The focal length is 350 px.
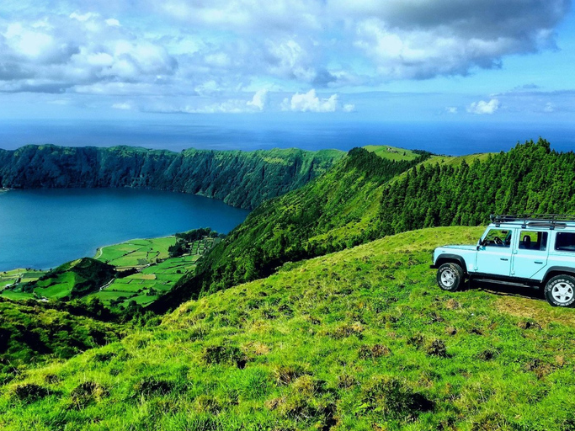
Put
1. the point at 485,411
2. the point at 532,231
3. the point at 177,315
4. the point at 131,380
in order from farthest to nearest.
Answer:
the point at 177,315, the point at 532,231, the point at 131,380, the point at 485,411

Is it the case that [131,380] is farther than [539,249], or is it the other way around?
[539,249]

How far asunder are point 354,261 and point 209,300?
46.9ft

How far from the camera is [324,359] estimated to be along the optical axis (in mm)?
12152

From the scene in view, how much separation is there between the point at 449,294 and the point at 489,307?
2.75 metres

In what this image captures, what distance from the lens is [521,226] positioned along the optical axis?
17662 mm

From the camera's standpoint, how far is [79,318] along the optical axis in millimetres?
30663

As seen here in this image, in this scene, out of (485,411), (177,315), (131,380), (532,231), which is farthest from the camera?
(177,315)

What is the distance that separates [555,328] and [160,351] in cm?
1586

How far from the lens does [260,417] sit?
27.8 ft

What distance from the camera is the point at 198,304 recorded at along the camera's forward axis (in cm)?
3070

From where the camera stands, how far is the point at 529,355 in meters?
12.2

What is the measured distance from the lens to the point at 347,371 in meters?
11.1

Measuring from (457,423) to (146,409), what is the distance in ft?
25.1

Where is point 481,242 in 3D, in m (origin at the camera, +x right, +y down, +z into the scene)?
(10.38, 1.49, 19.02)

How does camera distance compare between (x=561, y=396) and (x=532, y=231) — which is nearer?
(x=561, y=396)

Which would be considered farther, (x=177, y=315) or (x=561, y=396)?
(x=177, y=315)

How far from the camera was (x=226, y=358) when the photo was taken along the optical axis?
40.0 ft

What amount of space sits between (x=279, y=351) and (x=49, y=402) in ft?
23.6

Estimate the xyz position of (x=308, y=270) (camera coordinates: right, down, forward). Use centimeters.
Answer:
(207, 553, 3491)

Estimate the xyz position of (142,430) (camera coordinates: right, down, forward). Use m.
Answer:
(-3.34, 4.97, 7.97)

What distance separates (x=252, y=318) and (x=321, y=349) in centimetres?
741

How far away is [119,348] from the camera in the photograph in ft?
45.6
